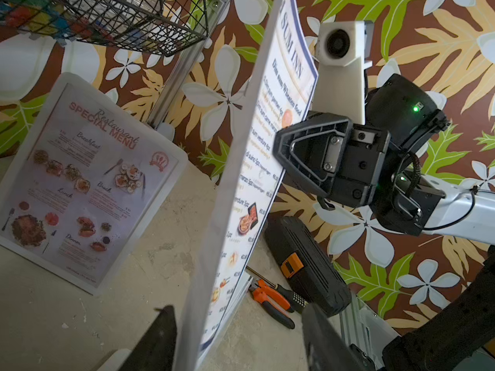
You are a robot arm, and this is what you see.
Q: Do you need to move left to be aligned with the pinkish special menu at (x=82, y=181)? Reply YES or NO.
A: YES
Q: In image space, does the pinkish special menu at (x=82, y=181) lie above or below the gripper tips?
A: above
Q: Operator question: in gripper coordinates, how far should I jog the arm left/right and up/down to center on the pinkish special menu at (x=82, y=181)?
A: 19.6 centimeters left / 6.8 centimeters down
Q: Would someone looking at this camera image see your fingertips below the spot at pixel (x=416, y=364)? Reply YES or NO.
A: NO
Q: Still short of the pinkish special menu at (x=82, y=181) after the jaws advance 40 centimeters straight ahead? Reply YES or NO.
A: NO
